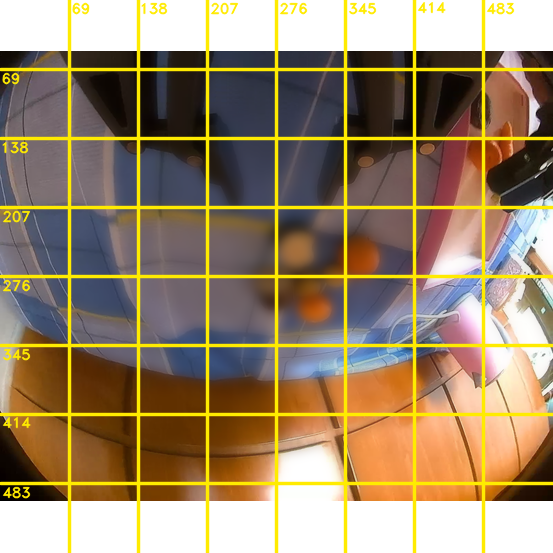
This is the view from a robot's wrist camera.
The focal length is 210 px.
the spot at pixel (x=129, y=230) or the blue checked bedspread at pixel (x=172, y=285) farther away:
the blue checked bedspread at pixel (x=172, y=285)
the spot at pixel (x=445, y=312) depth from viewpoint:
39.7 cm
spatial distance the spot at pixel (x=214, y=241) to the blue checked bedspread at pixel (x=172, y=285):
6.8 cm
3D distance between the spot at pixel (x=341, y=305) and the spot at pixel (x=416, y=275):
10.9 cm
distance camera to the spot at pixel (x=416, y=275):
23.5 cm
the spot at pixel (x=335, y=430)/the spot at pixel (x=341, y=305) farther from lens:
the spot at pixel (x=335, y=430)
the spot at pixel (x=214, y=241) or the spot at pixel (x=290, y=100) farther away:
the spot at pixel (x=214, y=241)
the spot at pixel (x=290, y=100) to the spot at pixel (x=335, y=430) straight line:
49.0 cm
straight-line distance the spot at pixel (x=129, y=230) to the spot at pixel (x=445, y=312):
60.5 cm
